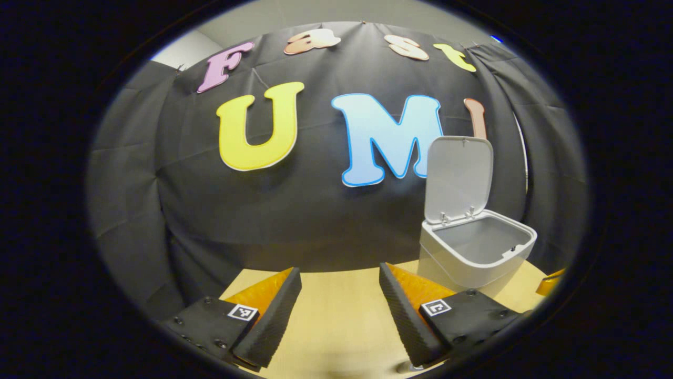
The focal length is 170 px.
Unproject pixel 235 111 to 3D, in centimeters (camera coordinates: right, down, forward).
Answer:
(-37.3, -34.6, 46.6)

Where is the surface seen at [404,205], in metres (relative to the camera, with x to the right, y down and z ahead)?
(0.221, 0.040, 0.515)

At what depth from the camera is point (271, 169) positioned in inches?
19.86

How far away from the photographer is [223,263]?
56.3cm

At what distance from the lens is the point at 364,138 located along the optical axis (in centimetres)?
49.1

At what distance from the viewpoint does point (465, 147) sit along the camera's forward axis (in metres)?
0.290

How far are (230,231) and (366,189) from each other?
1.724 ft

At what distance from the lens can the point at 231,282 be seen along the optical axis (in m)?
0.576

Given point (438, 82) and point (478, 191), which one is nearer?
point (478, 191)

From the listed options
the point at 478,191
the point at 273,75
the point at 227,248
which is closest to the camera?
the point at 478,191

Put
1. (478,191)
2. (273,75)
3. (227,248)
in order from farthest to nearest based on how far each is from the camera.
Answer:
(227,248) → (273,75) → (478,191)

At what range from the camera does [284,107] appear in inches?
18.62

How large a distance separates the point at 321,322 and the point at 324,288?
6.35 inches

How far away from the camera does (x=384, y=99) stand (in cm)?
48.0

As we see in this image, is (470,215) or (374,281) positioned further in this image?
(374,281)

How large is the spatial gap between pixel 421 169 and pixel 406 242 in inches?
11.42

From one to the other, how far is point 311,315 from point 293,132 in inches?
24.67

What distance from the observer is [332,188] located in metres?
0.518

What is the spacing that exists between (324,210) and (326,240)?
11.8cm

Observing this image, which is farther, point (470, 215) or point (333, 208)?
point (333, 208)

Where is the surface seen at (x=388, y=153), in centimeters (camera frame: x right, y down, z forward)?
(16.1, -14.4, 49.3)

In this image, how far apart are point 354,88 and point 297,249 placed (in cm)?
66.5

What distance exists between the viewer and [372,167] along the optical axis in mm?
502
